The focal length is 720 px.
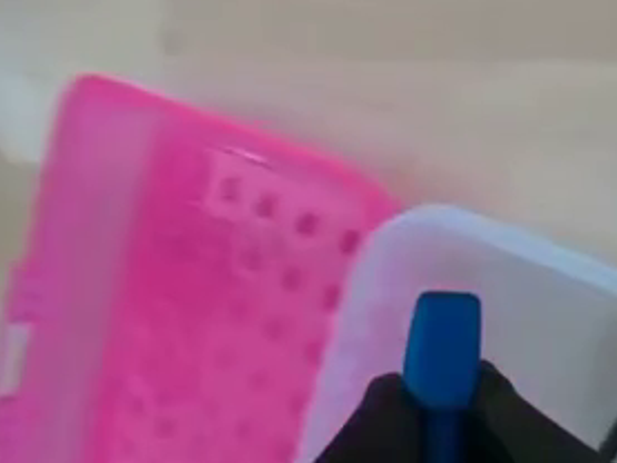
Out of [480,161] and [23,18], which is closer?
[480,161]

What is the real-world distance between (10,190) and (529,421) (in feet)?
0.87

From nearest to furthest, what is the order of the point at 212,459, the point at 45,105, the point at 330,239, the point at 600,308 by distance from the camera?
the point at 600,308 < the point at 330,239 < the point at 212,459 < the point at 45,105

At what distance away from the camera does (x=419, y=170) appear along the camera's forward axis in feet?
0.61

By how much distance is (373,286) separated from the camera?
18.8 centimetres

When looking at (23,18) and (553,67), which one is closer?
(553,67)

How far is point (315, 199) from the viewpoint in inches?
8.00

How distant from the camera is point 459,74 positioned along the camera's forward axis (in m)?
0.18

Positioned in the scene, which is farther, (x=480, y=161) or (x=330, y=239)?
(x=330, y=239)

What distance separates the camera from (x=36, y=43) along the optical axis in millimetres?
293

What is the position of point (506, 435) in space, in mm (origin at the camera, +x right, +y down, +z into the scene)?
(23, 23, 79)

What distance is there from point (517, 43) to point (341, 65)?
51 millimetres

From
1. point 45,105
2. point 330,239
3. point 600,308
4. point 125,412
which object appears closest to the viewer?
point 600,308

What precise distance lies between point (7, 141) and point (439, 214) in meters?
0.20

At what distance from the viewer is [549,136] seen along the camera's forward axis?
166mm

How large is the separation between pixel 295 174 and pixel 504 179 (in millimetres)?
63

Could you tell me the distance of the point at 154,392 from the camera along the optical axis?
241mm

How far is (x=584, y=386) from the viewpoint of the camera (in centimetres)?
15.5

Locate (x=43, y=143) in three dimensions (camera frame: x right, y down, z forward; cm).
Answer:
(-10.1, -3.3, 28.9)

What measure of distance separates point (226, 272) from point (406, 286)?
0.07 metres

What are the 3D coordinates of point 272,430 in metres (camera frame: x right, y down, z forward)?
(-0.010, 0.058, 0.209)

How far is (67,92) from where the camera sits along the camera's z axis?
0.27 meters
